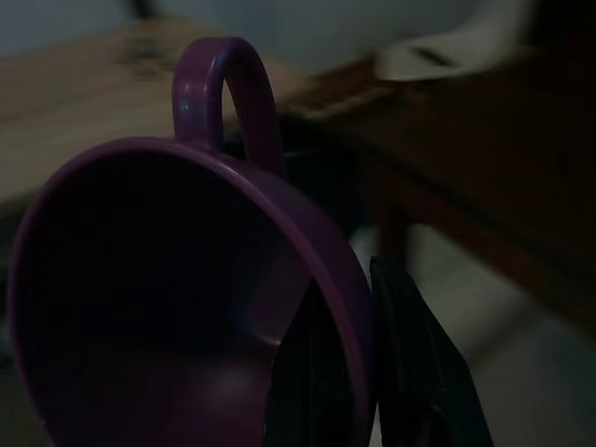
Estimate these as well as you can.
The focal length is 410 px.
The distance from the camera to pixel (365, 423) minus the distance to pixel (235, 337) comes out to -7.9 centimetres.
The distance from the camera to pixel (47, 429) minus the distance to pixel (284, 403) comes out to 3.5 centimetres.
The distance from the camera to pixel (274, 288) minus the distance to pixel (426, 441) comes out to 7.7 centimetres.
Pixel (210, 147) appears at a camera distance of 7.9 centimetres.
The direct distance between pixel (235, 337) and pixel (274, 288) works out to 2.4 centimetres.
